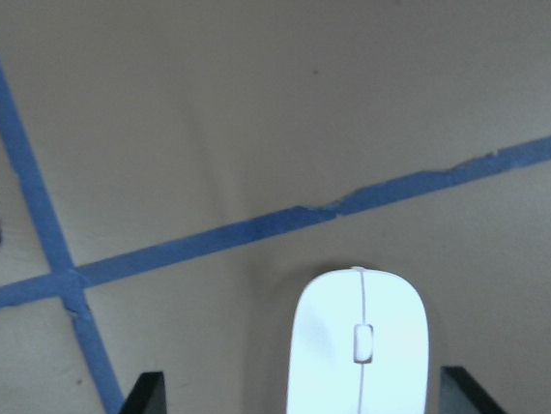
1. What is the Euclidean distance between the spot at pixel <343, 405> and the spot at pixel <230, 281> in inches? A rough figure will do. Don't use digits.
Three inches
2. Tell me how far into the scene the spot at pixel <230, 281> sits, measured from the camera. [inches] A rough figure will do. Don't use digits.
Seven inches
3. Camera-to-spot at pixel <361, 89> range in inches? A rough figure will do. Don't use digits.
Seven inches
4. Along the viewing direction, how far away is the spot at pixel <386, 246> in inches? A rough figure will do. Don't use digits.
Eight inches
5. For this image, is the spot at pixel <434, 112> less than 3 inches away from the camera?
No
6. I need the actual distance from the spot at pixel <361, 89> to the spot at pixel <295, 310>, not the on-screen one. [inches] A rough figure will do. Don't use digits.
Four inches
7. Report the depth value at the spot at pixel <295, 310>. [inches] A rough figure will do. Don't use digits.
Eight inches
